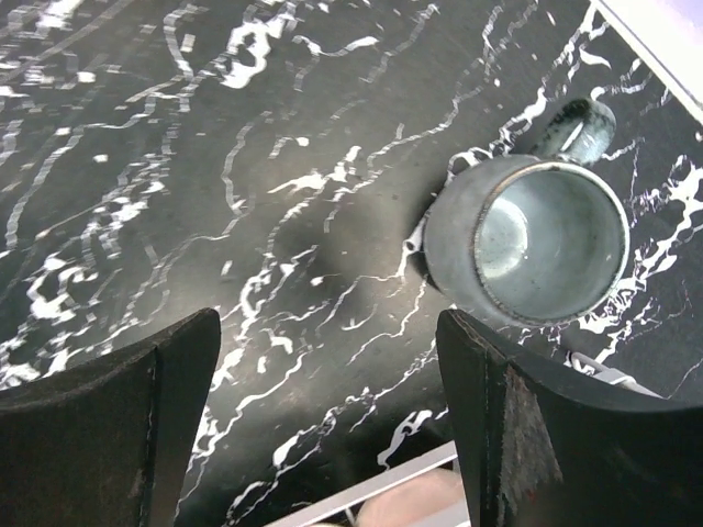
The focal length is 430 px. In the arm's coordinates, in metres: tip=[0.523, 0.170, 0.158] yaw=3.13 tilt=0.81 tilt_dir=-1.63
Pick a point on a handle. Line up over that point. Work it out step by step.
Handle: at (579, 134)
Spot straight below the gripper: (323, 277)
Offset right in the image ~ 0.126 m
Offset up in the image ~ 0.077 m
Image right, in the arm's axes = (cos(yaw), sin(yaw)) = (cos(3.13), sin(3.13)) = (-1.000, 0.012)
Image up, in the arm's axes = (-sin(yaw), cos(yaw)) = (-0.012, -1.000)
Move = offset right * image right + offset up * image up = 0.126 * (-1.000, 0.012) + 0.077 * (-0.012, -1.000) = (-0.127, -0.075) m
New position = tip + move = (0.523, 0.170) + (-0.127, -0.075) = (0.396, 0.095) m
Distance to move = sqrt((-0.127)**2 + (-0.075)**2) = 0.147 m
Lined up to begin with (within 0.02 m)? 0.147 >= 0.02, so no
